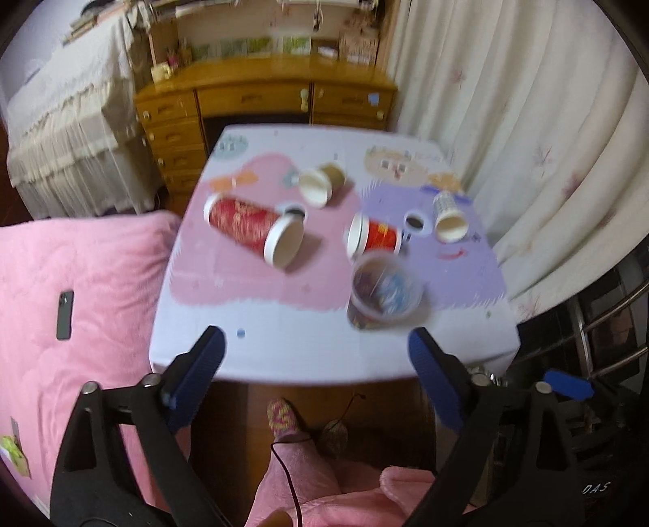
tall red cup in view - true
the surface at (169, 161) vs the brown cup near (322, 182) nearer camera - the brown cup near (322, 182)
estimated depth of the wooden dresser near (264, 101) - 95 cm
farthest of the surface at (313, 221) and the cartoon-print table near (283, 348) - the surface at (313, 221)
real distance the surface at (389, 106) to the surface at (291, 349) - 110 cm
